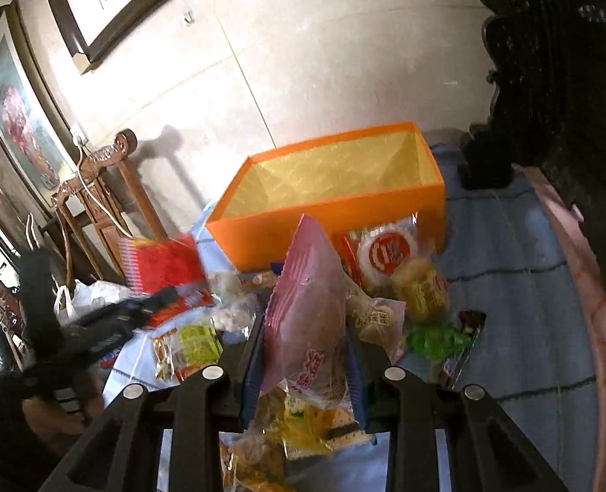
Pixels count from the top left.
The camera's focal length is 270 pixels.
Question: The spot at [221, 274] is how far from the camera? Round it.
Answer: Roughly 40 centimeters from the viewpoint.

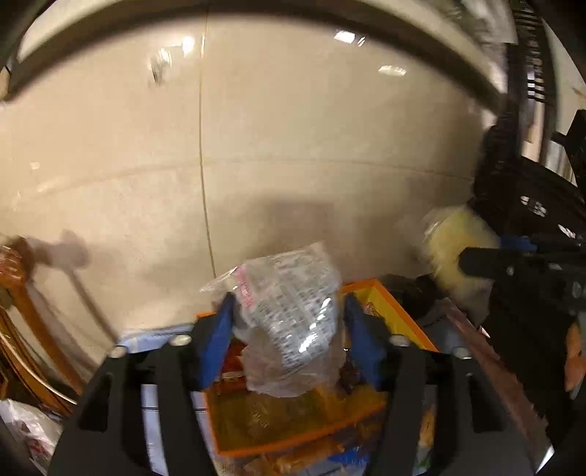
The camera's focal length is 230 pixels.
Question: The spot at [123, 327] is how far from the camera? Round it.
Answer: Roughly 36 centimeters from the viewpoint.

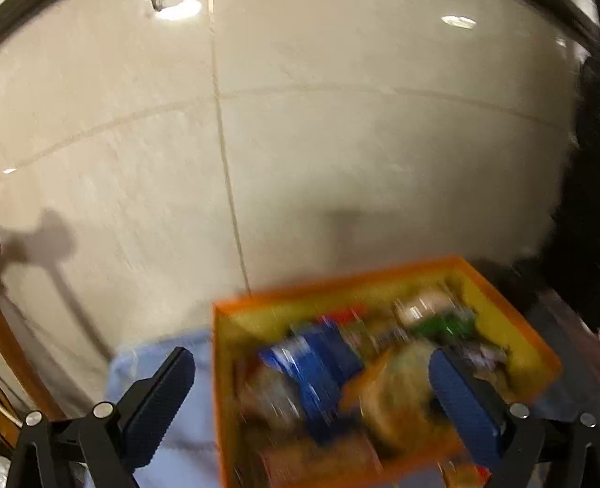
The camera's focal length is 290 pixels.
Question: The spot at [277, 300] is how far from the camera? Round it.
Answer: Roughly 31 centimeters from the viewpoint.

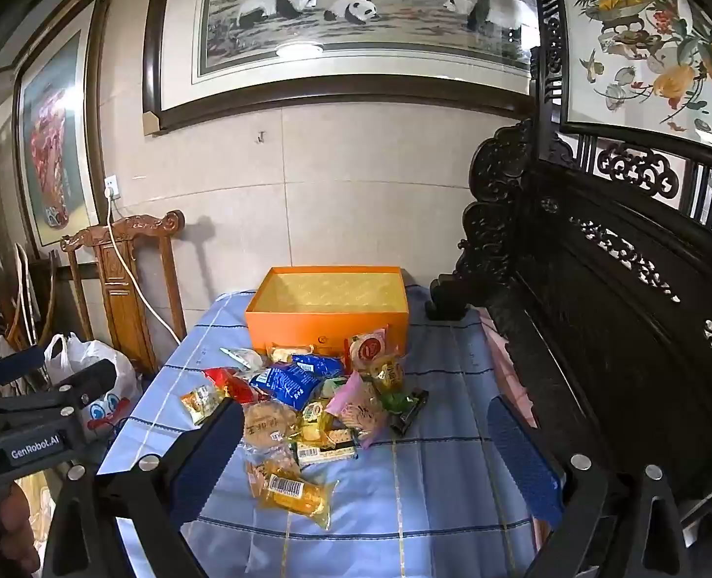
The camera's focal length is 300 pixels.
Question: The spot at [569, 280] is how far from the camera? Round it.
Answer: Roughly 42 centimeters from the viewpoint.

